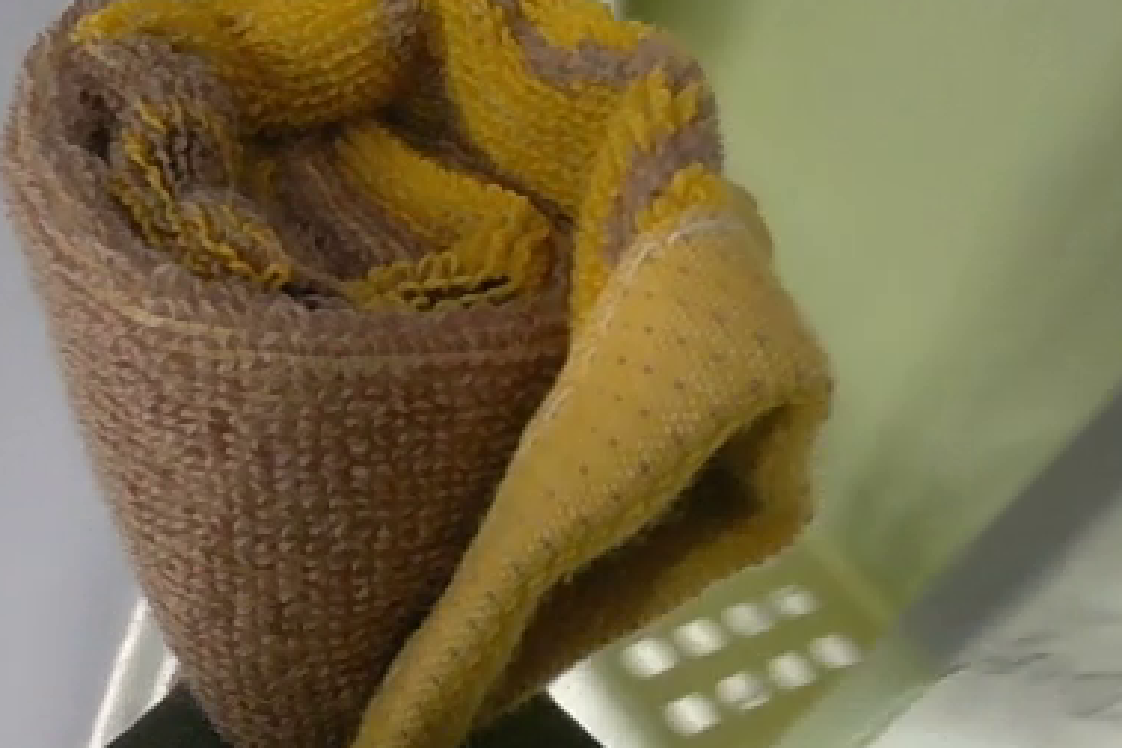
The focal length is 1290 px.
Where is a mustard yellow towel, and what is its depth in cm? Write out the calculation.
Pixel: (437, 351)
Endpoints: (149, 601), (826, 399)
Size in pixels = √((826 - 149)² + (601 - 399)²) = 706 px
Actual size ≈ 5.2 cm
Depth = focal length × actual size / size in pixels = 1290 × 5.2 / 706 = 9.5 cm
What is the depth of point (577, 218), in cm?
10.1
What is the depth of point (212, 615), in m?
0.10
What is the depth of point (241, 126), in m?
0.10
